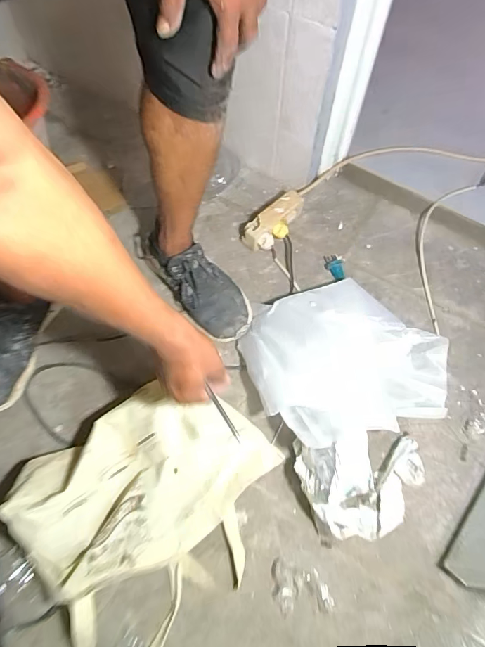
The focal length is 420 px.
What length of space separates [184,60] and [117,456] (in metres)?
0.535

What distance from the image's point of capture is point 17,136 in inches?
10.74

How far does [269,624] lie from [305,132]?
86.1 cm

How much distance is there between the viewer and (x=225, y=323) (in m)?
0.771

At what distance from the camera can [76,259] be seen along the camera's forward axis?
0.318 meters

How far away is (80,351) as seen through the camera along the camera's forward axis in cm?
77.6

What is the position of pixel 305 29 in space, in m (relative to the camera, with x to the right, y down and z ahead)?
(0.106, -0.495, 0.701)

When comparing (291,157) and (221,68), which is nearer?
(221,68)

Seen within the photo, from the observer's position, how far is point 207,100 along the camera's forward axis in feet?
1.797

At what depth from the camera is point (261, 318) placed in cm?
75.9

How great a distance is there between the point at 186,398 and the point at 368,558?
0.390 metres

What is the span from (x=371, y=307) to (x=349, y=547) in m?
0.393

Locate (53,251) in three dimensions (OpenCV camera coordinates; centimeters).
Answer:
(-13.7, -5.2, 30.2)

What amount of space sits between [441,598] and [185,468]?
0.418m

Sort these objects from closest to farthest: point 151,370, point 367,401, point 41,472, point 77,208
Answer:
point 77,208
point 41,472
point 367,401
point 151,370

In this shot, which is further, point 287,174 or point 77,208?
point 287,174

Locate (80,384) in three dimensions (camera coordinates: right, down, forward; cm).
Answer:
(-29.1, 10.9, 74.6)

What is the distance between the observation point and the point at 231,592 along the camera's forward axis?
1.962ft

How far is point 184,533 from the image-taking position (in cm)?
62.5

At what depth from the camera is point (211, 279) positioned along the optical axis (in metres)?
0.796

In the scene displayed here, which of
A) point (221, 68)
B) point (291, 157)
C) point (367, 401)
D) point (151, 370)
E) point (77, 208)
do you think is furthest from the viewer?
point (291, 157)

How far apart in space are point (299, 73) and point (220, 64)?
361mm

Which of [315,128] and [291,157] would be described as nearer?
[315,128]
